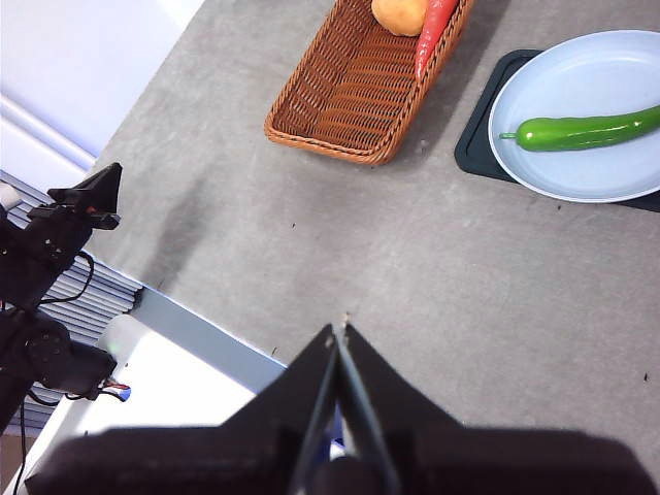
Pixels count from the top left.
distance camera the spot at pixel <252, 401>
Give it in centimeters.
Approximately 8.7 cm.
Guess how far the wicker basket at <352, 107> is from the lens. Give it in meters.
About 0.598 m from the camera.
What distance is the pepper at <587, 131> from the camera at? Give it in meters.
Roughly 0.425 m.
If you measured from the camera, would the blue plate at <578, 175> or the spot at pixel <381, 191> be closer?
Closer: the blue plate at <578, 175>
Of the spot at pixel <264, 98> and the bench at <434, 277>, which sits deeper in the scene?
I think the spot at pixel <264, 98>.
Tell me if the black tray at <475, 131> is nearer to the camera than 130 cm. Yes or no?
yes
